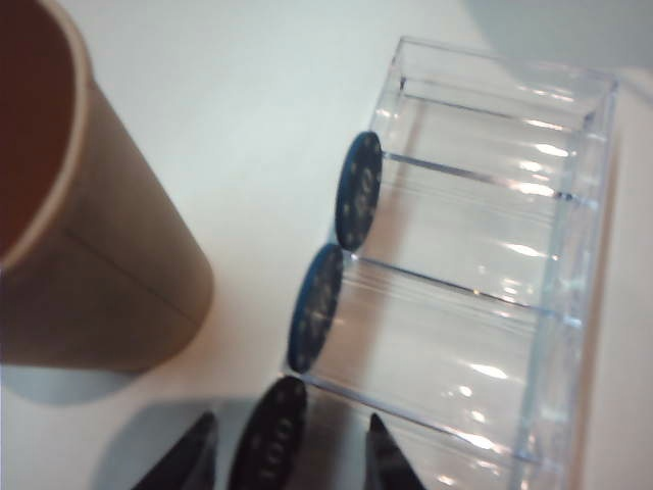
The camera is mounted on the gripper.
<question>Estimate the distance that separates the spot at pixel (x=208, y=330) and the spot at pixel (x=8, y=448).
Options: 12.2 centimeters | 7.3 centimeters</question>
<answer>7.3 centimeters</answer>
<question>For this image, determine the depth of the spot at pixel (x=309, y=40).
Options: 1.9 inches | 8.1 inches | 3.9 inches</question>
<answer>8.1 inches</answer>
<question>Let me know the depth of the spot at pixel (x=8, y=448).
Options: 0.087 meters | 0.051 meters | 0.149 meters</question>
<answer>0.149 meters</answer>
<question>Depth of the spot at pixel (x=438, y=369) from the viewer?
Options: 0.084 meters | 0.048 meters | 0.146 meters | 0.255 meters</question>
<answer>0.146 meters</answer>
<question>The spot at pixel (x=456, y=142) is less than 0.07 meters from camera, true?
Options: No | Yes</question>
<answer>No</answer>
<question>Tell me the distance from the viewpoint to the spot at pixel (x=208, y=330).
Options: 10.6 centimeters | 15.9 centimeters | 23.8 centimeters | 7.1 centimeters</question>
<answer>15.9 centimeters</answer>
